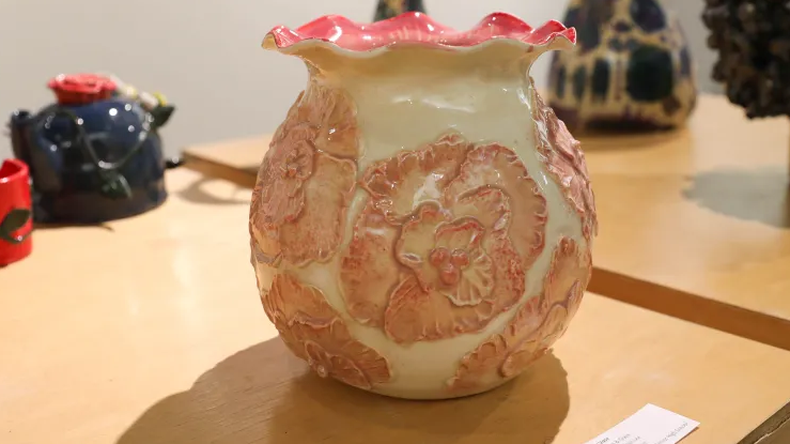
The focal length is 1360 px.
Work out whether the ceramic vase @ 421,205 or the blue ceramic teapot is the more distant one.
The blue ceramic teapot lies farther out.
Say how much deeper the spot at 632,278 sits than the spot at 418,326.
It's 10.1 in deeper.
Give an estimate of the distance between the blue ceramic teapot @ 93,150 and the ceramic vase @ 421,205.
Looks like 19.5 in.
